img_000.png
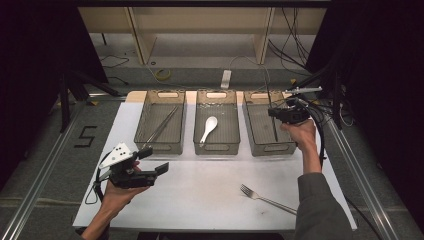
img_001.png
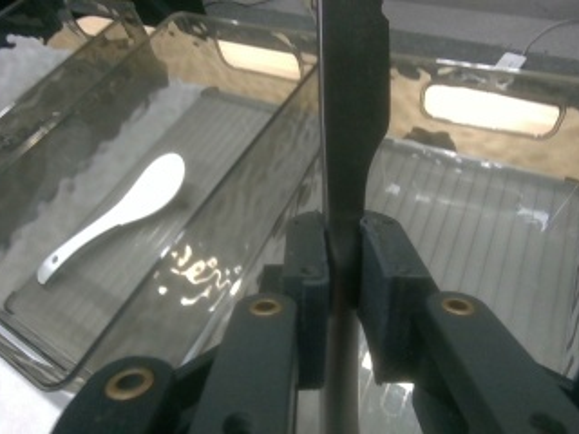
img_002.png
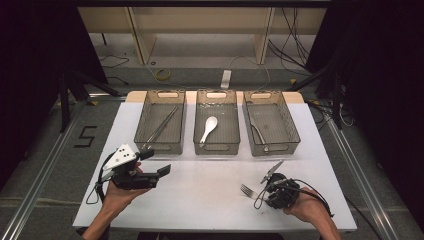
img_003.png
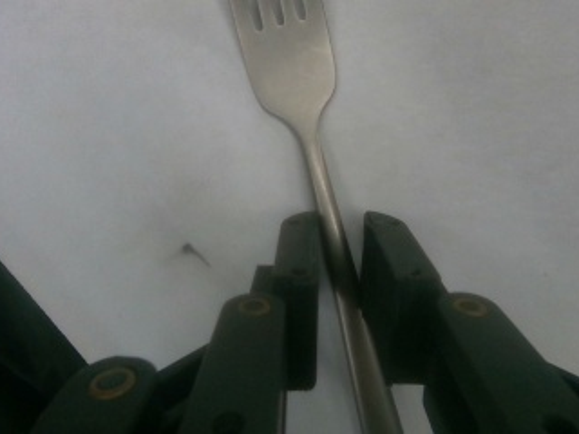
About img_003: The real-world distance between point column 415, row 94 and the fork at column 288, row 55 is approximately 36 mm.
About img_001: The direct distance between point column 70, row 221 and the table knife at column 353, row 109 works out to 299 mm.
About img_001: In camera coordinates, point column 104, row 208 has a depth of 325 mm.
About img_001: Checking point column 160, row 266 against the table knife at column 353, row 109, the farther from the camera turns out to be point column 160, row 266.
